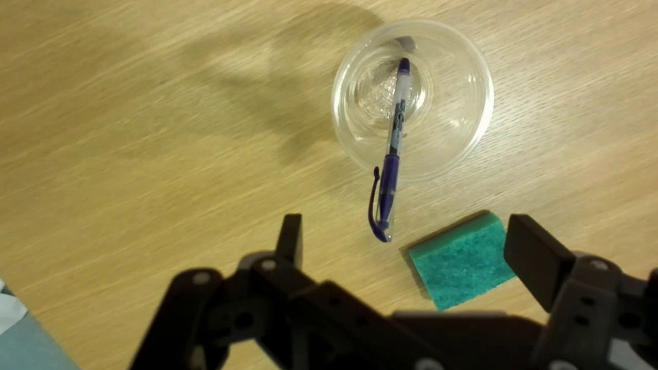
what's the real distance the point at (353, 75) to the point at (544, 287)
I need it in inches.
approx 7.6 inches

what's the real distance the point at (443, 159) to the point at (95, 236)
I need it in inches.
approx 11.5 inches

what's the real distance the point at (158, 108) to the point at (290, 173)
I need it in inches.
approx 4.3 inches

